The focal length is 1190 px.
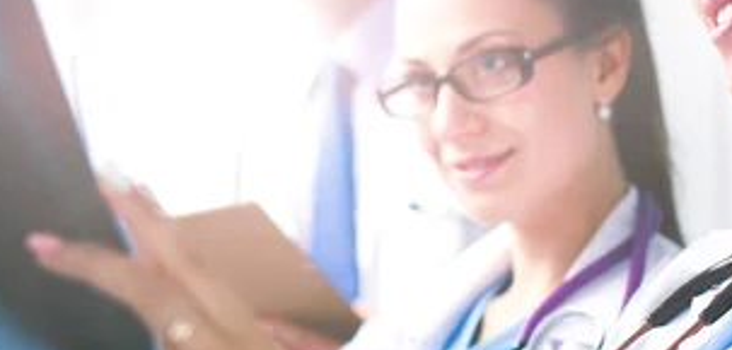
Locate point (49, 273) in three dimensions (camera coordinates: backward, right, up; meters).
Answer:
(-0.89, -0.24, -0.07)

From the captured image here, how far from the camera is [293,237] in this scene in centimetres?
102

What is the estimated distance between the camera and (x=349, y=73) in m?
1.00

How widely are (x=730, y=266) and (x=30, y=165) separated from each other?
52 cm

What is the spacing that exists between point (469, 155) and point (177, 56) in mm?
278

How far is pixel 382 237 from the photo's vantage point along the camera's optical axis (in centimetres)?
101

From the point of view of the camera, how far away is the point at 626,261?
933 mm

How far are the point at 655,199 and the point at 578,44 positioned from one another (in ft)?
0.43

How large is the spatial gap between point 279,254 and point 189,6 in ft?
0.76

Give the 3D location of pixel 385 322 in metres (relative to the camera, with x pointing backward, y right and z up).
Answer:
(-1.01, 0.02, -0.12)

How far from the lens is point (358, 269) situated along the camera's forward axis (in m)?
1.01

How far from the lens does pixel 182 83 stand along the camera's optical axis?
3.43 ft

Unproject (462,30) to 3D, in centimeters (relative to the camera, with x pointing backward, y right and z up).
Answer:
(-93, 7, 11)

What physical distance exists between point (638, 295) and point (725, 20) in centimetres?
22

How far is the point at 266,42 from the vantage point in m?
1.03

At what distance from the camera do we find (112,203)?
38.0 inches

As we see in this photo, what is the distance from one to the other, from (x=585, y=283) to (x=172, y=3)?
425mm

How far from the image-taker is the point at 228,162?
1.04 meters
